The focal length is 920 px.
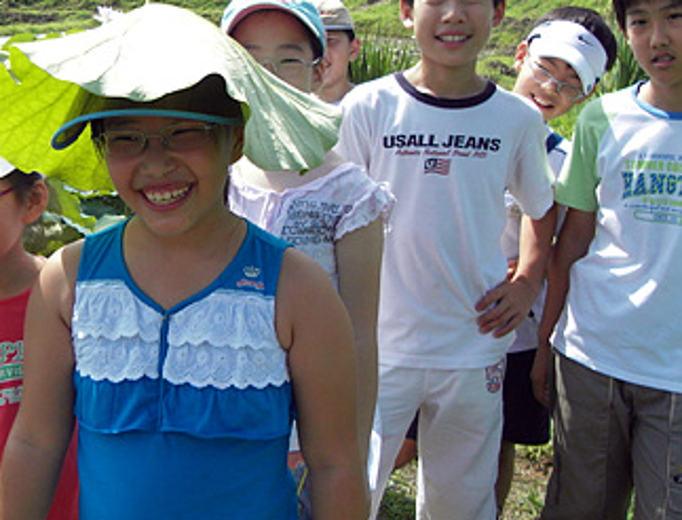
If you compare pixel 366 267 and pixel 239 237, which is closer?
pixel 239 237

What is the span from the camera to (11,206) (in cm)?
153

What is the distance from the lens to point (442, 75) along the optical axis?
2.04m

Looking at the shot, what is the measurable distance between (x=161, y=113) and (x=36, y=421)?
0.50 meters

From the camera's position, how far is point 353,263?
159 centimetres

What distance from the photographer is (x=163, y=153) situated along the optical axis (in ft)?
3.62

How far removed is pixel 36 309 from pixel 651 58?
133 cm

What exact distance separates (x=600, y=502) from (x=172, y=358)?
46.8 inches

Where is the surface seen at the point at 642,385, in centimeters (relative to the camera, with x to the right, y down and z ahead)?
(61, 25, 190)

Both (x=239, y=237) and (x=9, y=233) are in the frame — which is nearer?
(x=239, y=237)

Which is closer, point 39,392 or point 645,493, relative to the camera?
point 39,392

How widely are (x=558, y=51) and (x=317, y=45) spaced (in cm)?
112

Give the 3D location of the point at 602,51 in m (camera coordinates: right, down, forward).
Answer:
(0.77, -0.62, 2.75)

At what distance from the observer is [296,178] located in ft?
5.36

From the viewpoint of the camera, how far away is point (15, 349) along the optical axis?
1.51 meters

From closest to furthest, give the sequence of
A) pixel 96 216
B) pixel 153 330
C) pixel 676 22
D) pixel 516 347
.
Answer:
pixel 153 330, pixel 676 22, pixel 516 347, pixel 96 216

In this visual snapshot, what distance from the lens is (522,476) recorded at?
3163 millimetres

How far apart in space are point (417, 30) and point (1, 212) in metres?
1.04

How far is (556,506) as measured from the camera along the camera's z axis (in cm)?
206

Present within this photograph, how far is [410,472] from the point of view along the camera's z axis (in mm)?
3288

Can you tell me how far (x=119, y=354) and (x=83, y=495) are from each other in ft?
0.81

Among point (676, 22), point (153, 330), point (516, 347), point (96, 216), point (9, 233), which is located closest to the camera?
point (153, 330)

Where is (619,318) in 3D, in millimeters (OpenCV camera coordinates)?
(568, 117, 1925)
